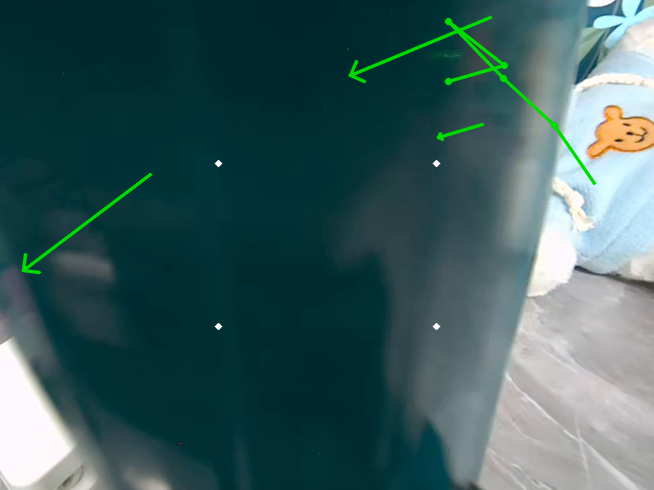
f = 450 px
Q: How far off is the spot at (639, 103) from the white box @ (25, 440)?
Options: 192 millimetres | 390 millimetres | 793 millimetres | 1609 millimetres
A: 390 millimetres
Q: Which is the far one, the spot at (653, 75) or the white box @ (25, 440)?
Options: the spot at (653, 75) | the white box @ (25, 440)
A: the spot at (653, 75)
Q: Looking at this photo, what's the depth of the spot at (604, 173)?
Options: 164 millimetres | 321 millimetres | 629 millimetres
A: 321 millimetres
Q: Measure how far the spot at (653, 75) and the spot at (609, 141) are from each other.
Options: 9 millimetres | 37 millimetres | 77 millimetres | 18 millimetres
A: 77 millimetres
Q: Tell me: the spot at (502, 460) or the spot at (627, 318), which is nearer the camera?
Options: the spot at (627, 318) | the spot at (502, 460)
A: the spot at (502, 460)
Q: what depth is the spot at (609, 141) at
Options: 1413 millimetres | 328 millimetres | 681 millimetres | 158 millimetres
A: 328 millimetres
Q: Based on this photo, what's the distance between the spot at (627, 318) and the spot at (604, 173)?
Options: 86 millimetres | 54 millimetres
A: 86 millimetres
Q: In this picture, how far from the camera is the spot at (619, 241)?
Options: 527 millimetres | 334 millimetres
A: 334 millimetres
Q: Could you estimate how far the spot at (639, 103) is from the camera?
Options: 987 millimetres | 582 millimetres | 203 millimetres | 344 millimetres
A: 344 millimetres
